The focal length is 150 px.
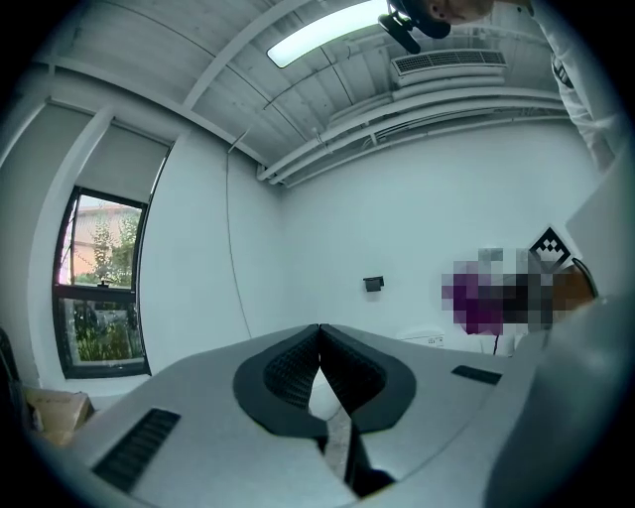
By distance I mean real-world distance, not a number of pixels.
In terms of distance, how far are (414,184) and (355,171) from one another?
72.4 centimetres

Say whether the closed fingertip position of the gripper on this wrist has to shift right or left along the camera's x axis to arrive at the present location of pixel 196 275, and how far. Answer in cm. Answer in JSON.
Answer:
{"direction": "left", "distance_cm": 100.5}

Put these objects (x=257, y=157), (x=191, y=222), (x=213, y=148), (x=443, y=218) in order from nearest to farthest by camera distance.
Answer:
(x=191, y=222) → (x=443, y=218) → (x=213, y=148) → (x=257, y=157)

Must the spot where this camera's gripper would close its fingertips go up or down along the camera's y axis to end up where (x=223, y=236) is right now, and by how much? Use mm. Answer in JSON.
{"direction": "up", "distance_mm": 208}

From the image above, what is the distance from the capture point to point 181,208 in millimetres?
994

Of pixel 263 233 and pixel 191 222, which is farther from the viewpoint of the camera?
pixel 263 233

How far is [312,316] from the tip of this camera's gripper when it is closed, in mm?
1793

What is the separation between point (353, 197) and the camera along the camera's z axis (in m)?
1.691

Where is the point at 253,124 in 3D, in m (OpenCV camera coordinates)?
(-0.749, -1.514, 1.368)

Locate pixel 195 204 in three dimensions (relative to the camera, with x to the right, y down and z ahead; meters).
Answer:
(-1.109, -0.436, 1.118)

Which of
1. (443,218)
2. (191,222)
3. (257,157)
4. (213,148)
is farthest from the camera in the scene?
(257,157)

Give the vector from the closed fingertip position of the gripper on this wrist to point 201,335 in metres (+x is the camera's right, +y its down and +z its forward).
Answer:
(-0.938, 0.625, 0.829)

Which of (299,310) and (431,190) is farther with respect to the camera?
(299,310)

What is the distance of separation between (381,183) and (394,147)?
21.80 inches

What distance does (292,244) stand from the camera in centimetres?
203.6

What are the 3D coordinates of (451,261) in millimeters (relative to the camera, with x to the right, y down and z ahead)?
(1259, 86, 1114)

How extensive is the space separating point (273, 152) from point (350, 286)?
2.070 meters

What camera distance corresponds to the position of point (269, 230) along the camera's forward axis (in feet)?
6.237

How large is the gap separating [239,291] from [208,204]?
905 millimetres

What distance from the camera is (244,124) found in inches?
52.34

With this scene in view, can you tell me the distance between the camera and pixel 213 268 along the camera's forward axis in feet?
3.886

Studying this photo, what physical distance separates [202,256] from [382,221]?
1767 mm

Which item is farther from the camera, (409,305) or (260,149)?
(260,149)

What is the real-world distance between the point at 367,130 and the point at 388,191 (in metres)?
0.722

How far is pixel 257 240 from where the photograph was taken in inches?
66.85

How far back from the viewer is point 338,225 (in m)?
1.734

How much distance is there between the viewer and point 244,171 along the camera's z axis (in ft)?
5.553
